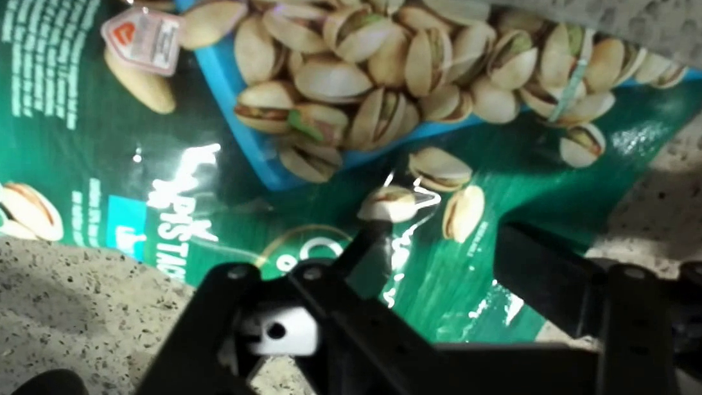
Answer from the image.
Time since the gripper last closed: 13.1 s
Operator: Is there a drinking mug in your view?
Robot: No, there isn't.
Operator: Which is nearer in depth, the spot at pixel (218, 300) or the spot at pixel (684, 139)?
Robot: the spot at pixel (218, 300)
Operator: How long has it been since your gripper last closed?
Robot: 13.1 s
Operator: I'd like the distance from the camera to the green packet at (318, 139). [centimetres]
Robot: approximately 14.1 cm
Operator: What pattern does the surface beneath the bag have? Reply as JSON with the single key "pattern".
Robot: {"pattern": "speckled"}
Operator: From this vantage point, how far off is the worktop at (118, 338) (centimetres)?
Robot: approximately 23.4 cm
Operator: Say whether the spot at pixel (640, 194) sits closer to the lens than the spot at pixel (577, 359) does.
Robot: nope
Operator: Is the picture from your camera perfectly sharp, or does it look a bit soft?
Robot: It looks a bit soft, with fine details slightly blurred.
